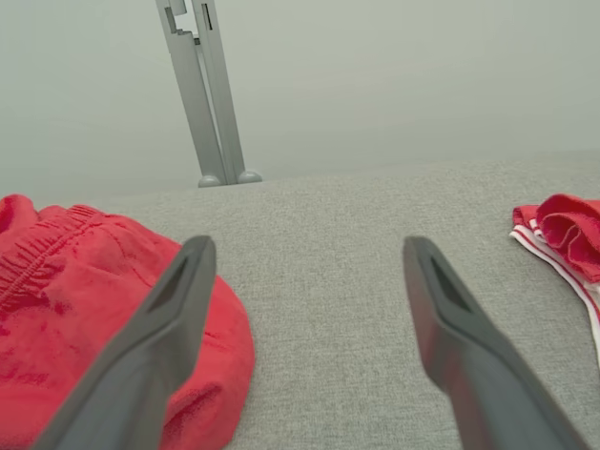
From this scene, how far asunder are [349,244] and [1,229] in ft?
0.753

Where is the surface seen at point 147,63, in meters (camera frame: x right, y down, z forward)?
(-0.227, -0.241, 0.690)

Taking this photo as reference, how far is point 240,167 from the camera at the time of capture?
785 mm

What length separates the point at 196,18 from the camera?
0.654 meters

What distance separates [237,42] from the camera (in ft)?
2.203

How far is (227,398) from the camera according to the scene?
23.0 centimetres

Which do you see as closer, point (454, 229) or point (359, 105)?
point (454, 229)

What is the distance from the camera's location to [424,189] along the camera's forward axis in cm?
43.2

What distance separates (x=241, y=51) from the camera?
2.228 ft

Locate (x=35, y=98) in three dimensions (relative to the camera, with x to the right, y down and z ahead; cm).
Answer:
(-41.5, -19.9, 72.1)

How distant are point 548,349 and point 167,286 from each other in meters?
0.246

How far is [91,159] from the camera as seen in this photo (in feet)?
2.554

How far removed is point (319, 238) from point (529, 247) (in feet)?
0.495

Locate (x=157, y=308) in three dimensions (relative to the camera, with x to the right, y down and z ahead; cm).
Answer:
(-2.6, 1.5, 8.7)

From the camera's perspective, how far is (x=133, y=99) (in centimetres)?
72.0

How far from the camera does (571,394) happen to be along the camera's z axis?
0.242 meters

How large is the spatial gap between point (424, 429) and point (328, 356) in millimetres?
64

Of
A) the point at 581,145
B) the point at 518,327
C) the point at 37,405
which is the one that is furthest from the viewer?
the point at 581,145

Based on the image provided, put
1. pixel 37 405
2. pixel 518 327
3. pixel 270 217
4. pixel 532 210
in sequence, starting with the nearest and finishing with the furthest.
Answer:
pixel 37 405 < pixel 518 327 < pixel 532 210 < pixel 270 217

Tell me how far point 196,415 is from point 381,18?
0.593 m

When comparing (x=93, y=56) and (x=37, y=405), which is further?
(x=93, y=56)

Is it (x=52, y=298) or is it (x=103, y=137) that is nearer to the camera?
(x=52, y=298)

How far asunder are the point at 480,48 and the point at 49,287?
2.137 feet
